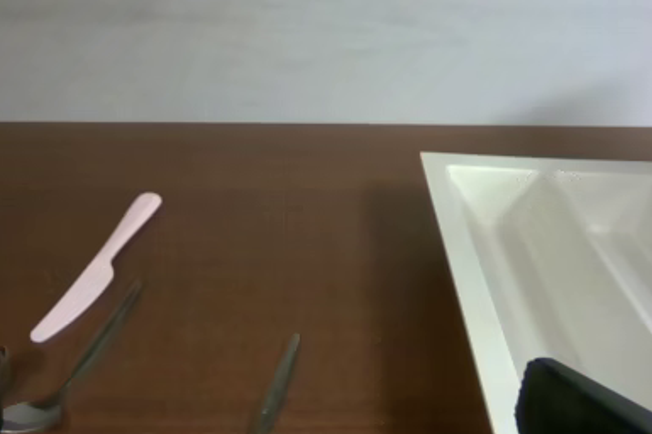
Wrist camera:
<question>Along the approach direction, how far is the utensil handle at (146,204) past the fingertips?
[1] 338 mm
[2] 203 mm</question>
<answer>1</answer>
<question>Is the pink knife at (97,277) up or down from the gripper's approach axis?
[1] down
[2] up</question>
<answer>1</answer>
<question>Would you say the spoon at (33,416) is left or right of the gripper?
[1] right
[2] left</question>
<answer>2</answer>
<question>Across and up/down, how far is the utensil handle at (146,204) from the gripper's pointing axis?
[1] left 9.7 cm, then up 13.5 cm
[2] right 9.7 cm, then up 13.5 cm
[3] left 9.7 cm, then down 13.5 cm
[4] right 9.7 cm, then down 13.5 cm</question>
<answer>3</answer>
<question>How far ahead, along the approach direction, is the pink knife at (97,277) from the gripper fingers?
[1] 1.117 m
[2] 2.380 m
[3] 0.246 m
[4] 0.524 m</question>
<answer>3</answer>
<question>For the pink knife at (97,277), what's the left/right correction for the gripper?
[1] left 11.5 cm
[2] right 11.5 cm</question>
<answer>1</answer>
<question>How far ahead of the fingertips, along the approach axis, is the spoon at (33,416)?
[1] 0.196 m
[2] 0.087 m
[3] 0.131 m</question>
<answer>3</answer>
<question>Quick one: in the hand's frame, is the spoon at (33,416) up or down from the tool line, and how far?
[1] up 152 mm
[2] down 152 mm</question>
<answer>2</answer>
